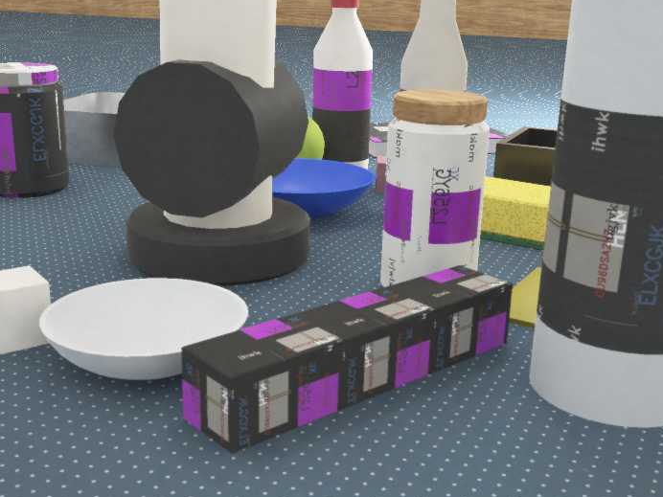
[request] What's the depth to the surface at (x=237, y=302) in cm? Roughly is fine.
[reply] 49
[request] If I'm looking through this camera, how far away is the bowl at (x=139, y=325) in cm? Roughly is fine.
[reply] 51
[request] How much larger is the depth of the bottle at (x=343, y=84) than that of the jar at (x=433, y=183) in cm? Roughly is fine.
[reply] 37
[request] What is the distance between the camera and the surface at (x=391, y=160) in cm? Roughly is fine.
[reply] 56
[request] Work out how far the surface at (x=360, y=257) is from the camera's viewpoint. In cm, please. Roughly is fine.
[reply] 67
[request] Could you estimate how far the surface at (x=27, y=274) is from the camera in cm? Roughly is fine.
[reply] 50
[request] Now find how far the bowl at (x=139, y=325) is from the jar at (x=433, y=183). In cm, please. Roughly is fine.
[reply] 21
